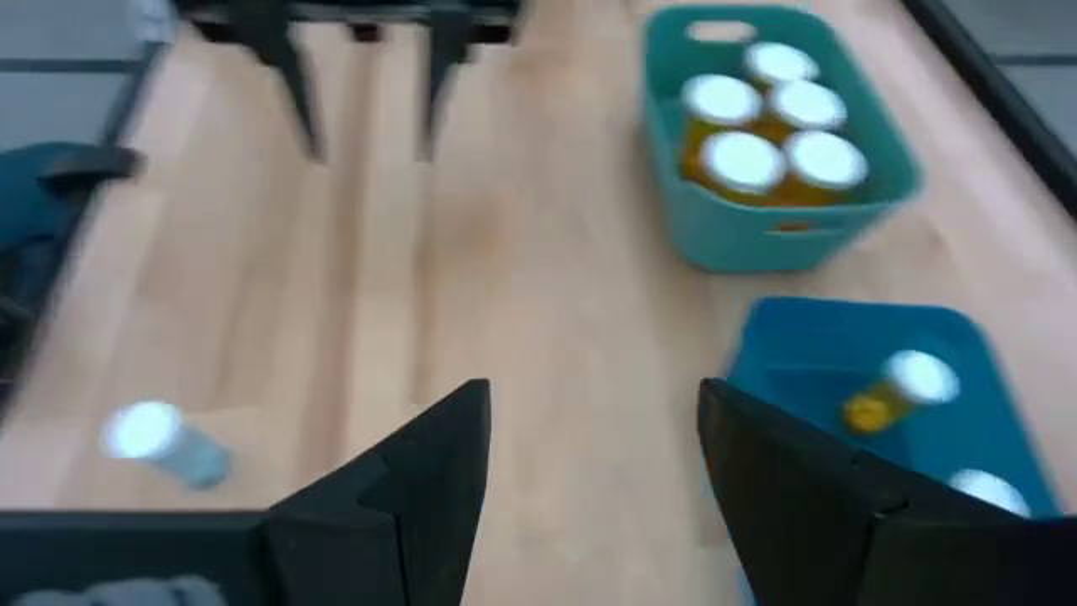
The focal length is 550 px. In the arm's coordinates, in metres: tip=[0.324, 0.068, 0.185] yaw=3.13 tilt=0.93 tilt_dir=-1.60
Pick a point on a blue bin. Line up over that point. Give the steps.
Blue bin: pixel (817, 344)
Where the gripper would land: (555, 550)
Error right in the image ≈ 0.153 m
Error up in the image ≈ 0.106 m
Image right, in the arm's axes = (cos(yaw), sin(yaw)) = (cos(3.13), sin(3.13)) = (-1.000, 0.012)
Image up, in the arm's axes = (-sin(yaw), cos(yaw)) = (-0.012, -1.000)
Move = error right × image right + error up × image up = 0.153 × (-1.000, 0.012) + 0.106 × (-0.012, -1.000) = (-0.154, -0.104) m
Target = tip + move = (0.324, 0.068) + (-0.154, -0.104) = (0.170, -0.036) m
Length of the move = √((-0.154)² + (-0.104)²) = 0.186 m
Lined up to begin with (within 0.02 m)? 0.186 ≥ 0.02, so no
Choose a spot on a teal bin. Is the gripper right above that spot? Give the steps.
Teal bin: pixel (727, 236)
Where the gripper would land: (555, 550)
Error right in the image ≈ 0.105 m
Error up in the image ≈ 0.167 m
Image right, in the arm's axes = (cos(yaw), sin(yaw)) = (cos(3.13), sin(3.13)) = (-1.000, 0.012)
Image up, in the arm's axes = (-sin(yaw), cos(yaw)) = (-0.012, -1.000)
Move = error right × image right + error up × image up = 0.105 × (-1.000, 0.012) + 0.167 × (-0.012, -1.000) = (-0.107, -0.166) m
Target = tip + move = (0.324, 0.068) + (-0.107, -0.166) = (0.217, -0.098) m
Length of the move = √((-0.107)² + (-0.166)²) = 0.197 m
Lined up (within 0.02 m)? 0.197 ≥ 0.02, so no
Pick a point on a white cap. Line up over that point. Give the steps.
White cap: pixel (828, 162)
Where the gripper would land: (555, 550)
Error right in the image ≈ 0.171 m
Error up in the image ≈ 0.212 m
Image right, in the arm's axes = (cos(yaw), sin(yaw)) = (cos(3.13), sin(3.13)) = (-1.000, 0.012)
Image up, in the arm's axes = (-sin(yaw), cos(yaw)) = (-0.012, -1.000)
Move = error right × image right + error up × image up = 0.171 × (-1.000, 0.012) + 0.212 × (-0.012, -1.000) = (-0.174, -0.210) m
Target = tip + move = (0.324, 0.068) + (-0.174, -0.210) = (0.150, -0.142) m
Length of the move = √((-0.174)² + (-0.210)²) = 0.273 m
Lined up to begin with (within 0.02 m)? 0.273 ≥ 0.02, so no
